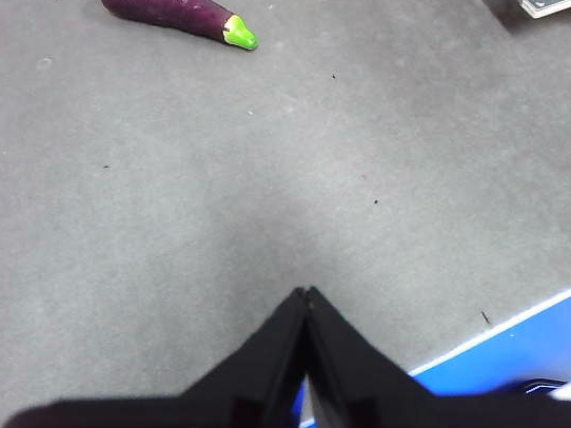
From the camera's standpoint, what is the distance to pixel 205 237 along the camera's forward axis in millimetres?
376

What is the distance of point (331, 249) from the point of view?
361 mm

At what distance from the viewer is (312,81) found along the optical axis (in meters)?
0.433

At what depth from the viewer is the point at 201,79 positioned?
17.63 inches

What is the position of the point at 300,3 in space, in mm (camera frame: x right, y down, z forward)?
(15, -211, 478)

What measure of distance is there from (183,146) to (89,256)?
0.118 meters

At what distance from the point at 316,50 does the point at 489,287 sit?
26.3 cm

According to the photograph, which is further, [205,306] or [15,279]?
[15,279]

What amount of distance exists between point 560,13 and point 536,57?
2.43 inches

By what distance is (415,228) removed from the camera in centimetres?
36.1

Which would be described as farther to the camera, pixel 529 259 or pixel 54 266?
pixel 54 266

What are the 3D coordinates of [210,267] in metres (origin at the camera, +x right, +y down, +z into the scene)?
(-0.057, 0.040, 0.365)

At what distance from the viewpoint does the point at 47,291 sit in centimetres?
37.0

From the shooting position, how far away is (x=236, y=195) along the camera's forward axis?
1.279 ft

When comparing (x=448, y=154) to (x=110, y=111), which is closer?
(x=448, y=154)

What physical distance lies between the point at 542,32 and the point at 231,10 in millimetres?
297

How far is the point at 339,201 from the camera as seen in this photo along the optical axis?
1.238 ft

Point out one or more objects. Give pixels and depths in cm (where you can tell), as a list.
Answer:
- blue strip (550, 322)
- eggplant (176, 6): 44.9 cm
